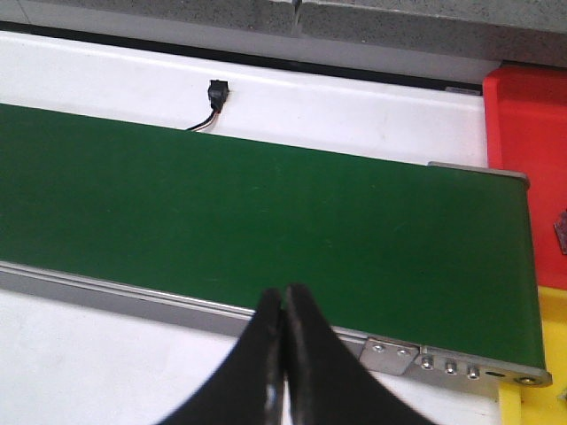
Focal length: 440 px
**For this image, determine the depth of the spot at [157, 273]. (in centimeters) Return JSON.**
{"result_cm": 31.1}

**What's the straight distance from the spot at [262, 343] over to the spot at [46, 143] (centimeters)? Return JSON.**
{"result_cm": 36.7}

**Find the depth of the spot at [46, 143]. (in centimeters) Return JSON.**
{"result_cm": 38.3}

